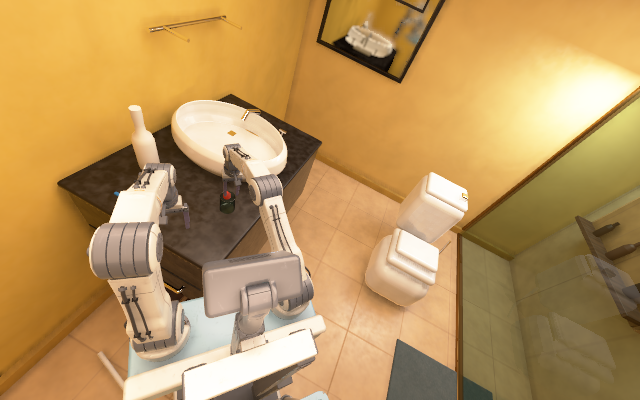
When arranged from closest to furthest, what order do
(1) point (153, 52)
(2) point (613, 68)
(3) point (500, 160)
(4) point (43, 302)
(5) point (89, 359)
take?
(1) point (153, 52)
(4) point (43, 302)
(5) point (89, 359)
(2) point (613, 68)
(3) point (500, 160)

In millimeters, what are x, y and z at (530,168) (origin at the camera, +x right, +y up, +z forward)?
(2086, 312, 2506)

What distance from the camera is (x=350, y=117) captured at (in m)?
2.908

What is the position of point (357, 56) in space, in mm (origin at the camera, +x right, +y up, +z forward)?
(366, 1399, 2466)

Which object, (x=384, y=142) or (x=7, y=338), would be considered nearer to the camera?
(x=7, y=338)

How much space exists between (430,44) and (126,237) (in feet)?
8.607

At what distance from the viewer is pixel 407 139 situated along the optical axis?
280.8 centimetres

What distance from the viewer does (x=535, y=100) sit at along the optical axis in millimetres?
2164

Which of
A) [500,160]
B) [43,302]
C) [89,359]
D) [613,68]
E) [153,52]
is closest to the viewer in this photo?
[153,52]

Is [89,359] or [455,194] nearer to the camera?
[89,359]

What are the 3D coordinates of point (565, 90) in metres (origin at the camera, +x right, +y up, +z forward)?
(1.991, 0.888, 2.051)

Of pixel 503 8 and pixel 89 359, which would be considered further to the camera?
pixel 503 8

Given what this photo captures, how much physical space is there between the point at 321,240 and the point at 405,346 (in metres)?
1.174

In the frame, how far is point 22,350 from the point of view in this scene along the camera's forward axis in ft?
4.531

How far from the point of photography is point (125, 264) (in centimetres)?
39.8

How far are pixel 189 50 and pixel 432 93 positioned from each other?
208.9 centimetres

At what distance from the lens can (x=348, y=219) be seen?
113.61 inches

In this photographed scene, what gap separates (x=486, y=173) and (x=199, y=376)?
3073 mm

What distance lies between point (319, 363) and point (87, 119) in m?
2.018

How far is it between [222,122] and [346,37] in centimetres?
154.9

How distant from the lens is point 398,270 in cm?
212.4

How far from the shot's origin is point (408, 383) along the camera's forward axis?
1.949 metres

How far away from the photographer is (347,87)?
106.77 inches
